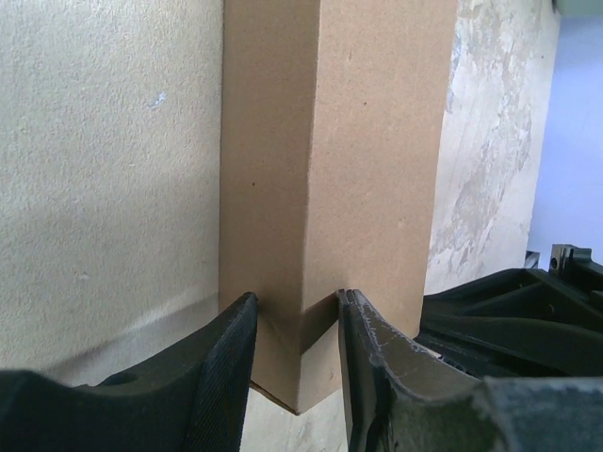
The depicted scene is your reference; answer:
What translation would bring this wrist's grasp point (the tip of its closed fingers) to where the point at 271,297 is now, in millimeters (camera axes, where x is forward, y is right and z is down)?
(-5, -11, -1)

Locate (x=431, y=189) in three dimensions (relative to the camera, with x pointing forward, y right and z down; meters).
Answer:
(0.187, 0.061, -0.017)

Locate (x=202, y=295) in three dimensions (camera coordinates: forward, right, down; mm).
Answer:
(165, -40, 28)

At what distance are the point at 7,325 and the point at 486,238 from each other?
1.422ft

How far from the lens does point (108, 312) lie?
13.8 centimetres

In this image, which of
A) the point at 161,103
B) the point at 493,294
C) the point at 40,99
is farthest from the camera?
the point at 493,294

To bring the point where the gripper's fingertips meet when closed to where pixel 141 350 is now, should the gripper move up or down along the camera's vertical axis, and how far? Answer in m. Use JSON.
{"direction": "down", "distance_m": 0.020}

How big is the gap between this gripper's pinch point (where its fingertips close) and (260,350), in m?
0.03

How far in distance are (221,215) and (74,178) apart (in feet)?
0.18

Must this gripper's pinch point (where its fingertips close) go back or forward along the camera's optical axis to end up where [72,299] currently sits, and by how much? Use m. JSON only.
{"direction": "back", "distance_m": 0.019}

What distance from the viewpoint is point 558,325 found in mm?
160

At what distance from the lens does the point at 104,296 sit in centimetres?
13.6

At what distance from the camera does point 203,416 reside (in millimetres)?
80

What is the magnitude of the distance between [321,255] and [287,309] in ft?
0.07

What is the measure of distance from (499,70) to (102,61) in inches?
14.60

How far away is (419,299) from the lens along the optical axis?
7.82 inches

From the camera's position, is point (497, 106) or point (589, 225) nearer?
point (497, 106)

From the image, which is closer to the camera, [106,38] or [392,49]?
[106,38]

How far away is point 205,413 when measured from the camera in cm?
8.2

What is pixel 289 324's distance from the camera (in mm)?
138

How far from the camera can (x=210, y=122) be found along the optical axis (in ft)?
0.51

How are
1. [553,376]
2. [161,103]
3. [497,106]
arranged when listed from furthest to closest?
[497,106], [553,376], [161,103]

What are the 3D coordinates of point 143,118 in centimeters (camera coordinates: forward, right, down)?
(13.5, -5.1, -3.5)

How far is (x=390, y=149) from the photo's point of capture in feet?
0.51

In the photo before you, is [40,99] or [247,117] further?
[247,117]

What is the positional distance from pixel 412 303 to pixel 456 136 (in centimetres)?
19.1

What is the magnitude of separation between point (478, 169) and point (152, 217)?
331mm
